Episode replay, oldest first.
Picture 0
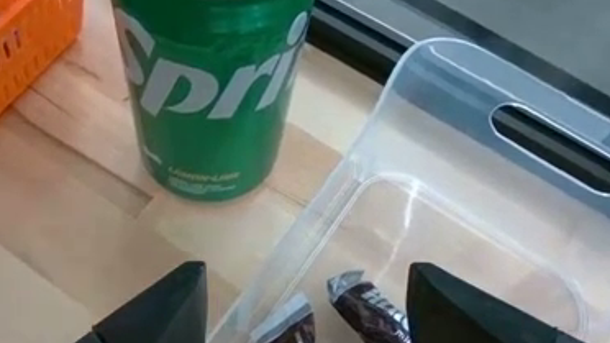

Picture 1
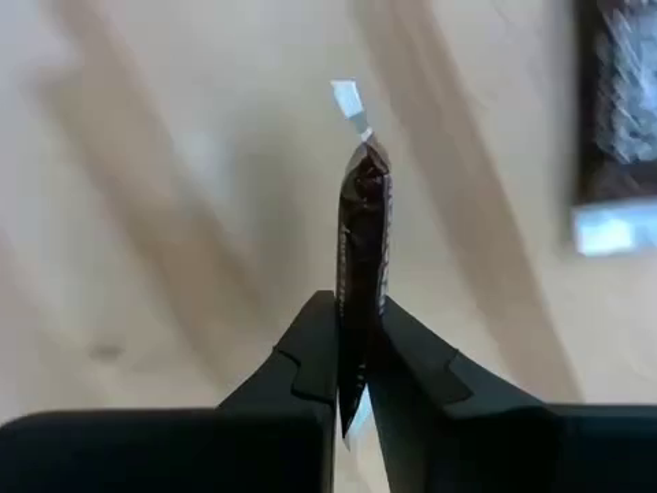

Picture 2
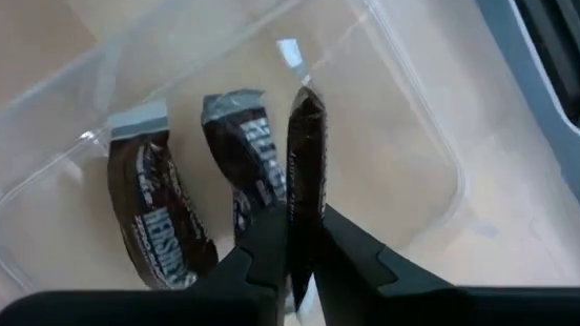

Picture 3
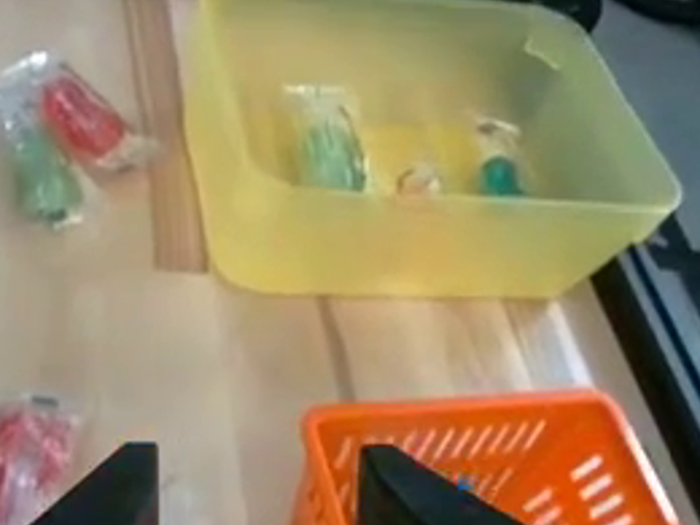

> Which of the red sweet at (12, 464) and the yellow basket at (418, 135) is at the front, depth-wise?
red sweet
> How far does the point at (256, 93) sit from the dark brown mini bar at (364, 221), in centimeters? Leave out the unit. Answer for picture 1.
5.6
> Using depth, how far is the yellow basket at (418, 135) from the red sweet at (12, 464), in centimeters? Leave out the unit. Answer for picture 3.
27.1
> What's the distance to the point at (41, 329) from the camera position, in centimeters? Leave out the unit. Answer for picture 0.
20.5
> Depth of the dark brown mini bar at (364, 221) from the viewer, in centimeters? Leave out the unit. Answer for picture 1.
8.3
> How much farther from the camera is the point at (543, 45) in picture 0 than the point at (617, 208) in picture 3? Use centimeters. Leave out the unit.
121.6
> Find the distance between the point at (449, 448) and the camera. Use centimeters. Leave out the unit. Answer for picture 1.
5.6
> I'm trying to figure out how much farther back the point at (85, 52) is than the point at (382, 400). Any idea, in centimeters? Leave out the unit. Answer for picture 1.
2.9
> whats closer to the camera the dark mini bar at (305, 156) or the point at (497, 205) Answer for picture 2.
dark mini bar at (305, 156)
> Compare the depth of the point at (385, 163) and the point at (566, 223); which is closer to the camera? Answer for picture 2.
point at (385, 163)
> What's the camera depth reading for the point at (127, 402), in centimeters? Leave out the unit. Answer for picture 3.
29.8
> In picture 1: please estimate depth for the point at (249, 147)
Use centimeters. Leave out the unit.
12.1
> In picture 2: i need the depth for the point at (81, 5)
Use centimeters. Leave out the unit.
11.8
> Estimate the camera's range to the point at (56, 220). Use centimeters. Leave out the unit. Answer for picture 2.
12.2
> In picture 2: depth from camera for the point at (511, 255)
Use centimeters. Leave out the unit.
17.7
